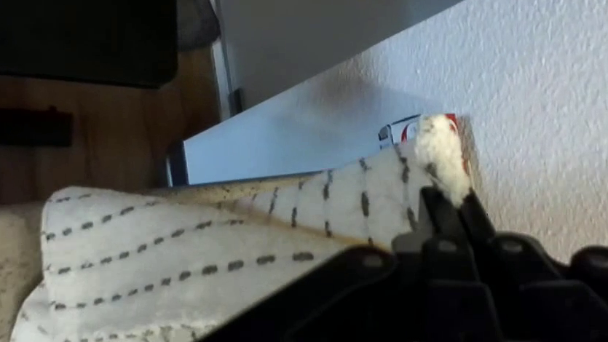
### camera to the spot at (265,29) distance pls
Around 1.31 m.

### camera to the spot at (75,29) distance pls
Around 0.49 m.

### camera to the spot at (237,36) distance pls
Around 1.43 m.

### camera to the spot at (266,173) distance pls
Around 0.96 m.

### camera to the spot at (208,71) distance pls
Around 1.50 m.

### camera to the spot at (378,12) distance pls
Around 0.96 m.

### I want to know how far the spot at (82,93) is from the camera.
Roughly 1.32 m from the viewpoint.

